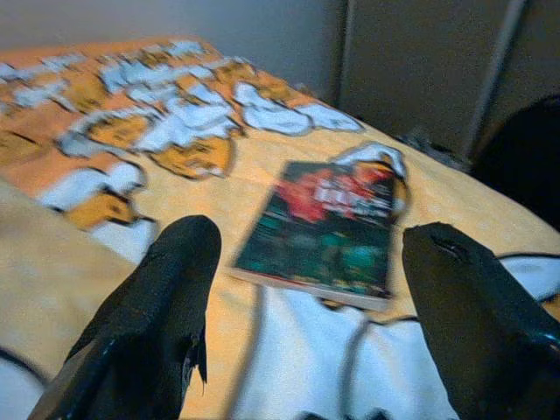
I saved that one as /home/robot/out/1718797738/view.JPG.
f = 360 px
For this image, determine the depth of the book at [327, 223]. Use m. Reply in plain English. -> The range from the camera to the book at [327, 223] is 0.351 m.
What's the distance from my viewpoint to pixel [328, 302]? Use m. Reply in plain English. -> Relative to the camera, pixel [328, 302] sits at a depth of 0.275 m.
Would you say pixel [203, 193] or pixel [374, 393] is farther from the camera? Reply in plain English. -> In this photo, of pixel [203, 193] and pixel [374, 393], the more distant one is pixel [203, 193].
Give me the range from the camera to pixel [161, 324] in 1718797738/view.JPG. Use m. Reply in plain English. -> Along the camera's viewing axis, pixel [161, 324] in 1718797738/view.JPG is 0.062 m out.
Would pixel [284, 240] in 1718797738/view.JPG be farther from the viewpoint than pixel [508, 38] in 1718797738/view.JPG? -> no
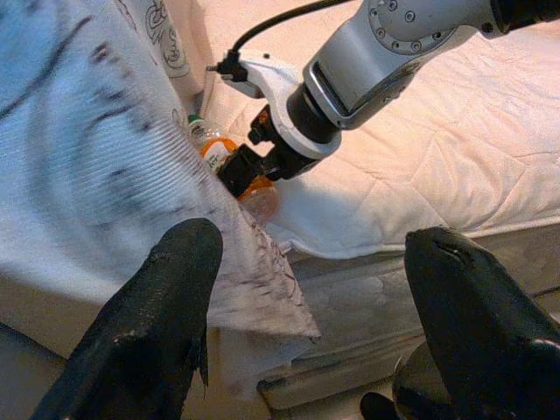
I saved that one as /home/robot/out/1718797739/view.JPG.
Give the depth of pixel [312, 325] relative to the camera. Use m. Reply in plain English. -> The image puts pixel [312, 325] at a depth of 0.277 m.
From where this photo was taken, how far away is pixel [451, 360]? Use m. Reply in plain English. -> The range from the camera to pixel [451, 360] is 0.075 m.
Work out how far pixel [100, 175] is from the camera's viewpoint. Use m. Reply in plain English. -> The camera is separated from pixel [100, 175] by 0.122 m.
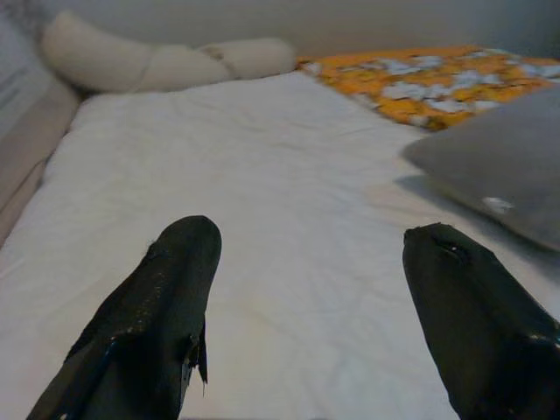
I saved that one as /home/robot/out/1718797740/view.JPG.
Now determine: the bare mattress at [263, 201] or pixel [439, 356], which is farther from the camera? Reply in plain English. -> Of the bare mattress at [263, 201] and pixel [439, 356], the more distant from the viewpoint is the bare mattress at [263, 201].
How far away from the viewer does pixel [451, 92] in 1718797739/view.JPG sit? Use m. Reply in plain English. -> Along the camera's viewing axis, pixel [451, 92] in 1718797739/view.JPG is 0.510 m out.
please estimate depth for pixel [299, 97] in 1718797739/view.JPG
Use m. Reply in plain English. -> As far as I can tell, pixel [299, 97] in 1718797739/view.JPG is 0.234 m from the camera.
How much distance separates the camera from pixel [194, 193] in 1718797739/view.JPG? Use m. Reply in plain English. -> Pixel [194, 193] in 1718797739/view.JPG has a depth from the camera of 0.140 m.
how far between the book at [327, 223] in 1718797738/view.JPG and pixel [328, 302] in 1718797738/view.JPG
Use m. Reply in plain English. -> The segment joining the book at [327, 223] in 1718797738/view.JPG and pixel [328, 302] in 1718797738/view.JPG has a length of 0.096 m.
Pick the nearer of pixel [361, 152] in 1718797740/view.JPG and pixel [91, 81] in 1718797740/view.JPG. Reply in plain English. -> Looking at pixel [361, 152] in 1718797740/view.JPG and pixel [91, 81] in 1718797740/view.JPG, what sits nearer the lens is pixel [361, 152] in 1718797740/view.JPG.
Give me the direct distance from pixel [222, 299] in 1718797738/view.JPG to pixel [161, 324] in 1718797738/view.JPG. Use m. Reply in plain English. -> The distance from pixel [222, 299] in 1718797738/view.JPG to pixel [161, 324] in 1718797738/view.JPG is 0.220 m.
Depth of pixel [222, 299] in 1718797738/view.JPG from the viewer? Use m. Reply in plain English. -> Relative to the camera, pixel [222, 299] in 1718797738/view.JPG sits at a depth of 0.275 m.
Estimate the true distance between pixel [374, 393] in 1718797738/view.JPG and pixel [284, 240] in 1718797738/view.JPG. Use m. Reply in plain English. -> Taking depth into account, pixel [374, 393] in 1718797738/view.JPG and pixel [284, 240] in 1718797738/view.JPG are 0.150 m apart.
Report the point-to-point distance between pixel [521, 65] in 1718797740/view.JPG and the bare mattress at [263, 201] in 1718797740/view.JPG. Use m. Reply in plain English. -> The distance separating pixel [521, 65] in 1718797740/view.JPG and the bare mattress at [263, 201] in 1718797740/view.JPG is roughly 1.063 m.
